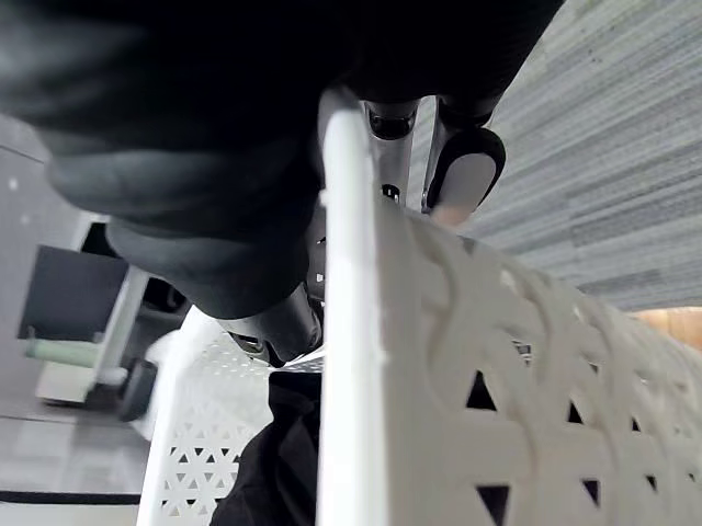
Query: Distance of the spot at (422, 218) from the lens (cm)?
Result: 6.3 centimeters
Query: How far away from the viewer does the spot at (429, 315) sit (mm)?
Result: 56 millimeters
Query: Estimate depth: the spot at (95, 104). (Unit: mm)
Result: 41 millimeters
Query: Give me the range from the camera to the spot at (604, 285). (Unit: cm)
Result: 60.6 centimeters
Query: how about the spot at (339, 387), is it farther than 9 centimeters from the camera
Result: No
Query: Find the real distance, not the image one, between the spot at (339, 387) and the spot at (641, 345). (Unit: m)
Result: 0.076 meters
